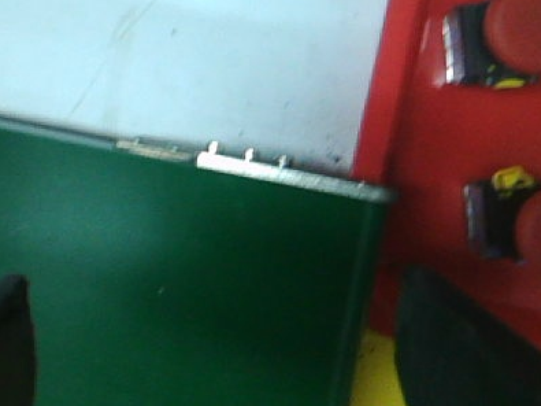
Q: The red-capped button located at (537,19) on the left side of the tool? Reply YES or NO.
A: NO
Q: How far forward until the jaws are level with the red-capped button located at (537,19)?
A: 5.9 inches or so.
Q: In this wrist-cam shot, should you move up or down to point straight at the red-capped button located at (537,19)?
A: Up in the wrist-cam view.
